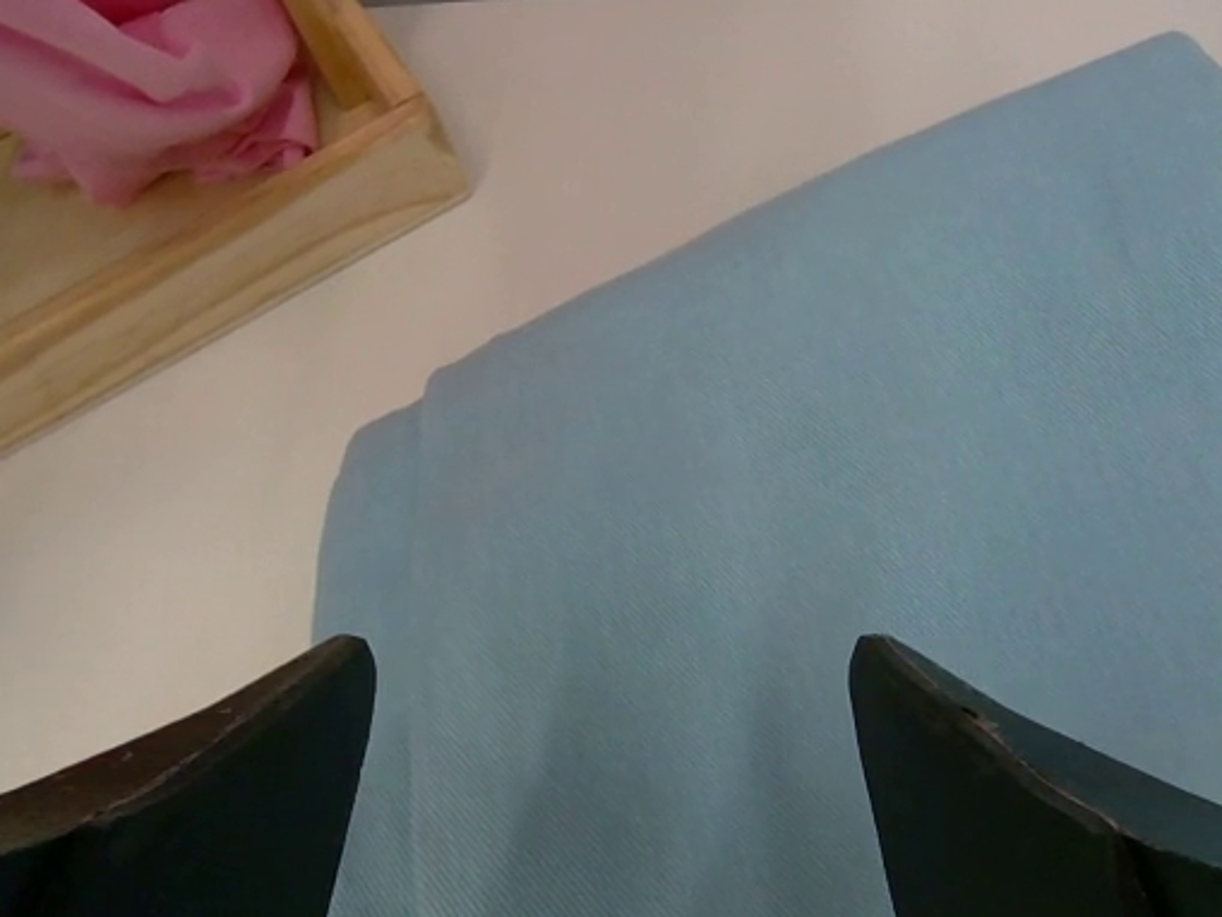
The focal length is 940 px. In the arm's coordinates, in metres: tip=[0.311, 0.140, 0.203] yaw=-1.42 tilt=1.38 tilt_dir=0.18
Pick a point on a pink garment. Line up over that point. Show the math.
Pink garment: pixel (130, 78)
Where the gripper would land: (670, 770)
Offset right in the picture ≈ -0.201 m
Offset up in the picture ≈ 0.270 m
Picture right, in the arm's axes = (cos(yaw), sin(yaw)) = (cos(-1.42), sin(-1.42)) = (0.150, -0.989)
Picture up, in the arm's axes = (-sin(yaw), cos(yaw)) = (0.989, 0.150)
Move = offset right × picture right + offset up × picture up = -0.201 × (0.150, -0.989) + 0.270 × (0.989, 0.150) = (0.237, 0.239) m
Goal = tip + move = (0.311, 0.140) + (0.237, 0.239) = (0.548, 0.379) m
Length of the move = √(0.237² + 0.239²) = 0.337 m
Lined up already (within 0.02 m)? 0.337 ≥ 0.02, so no
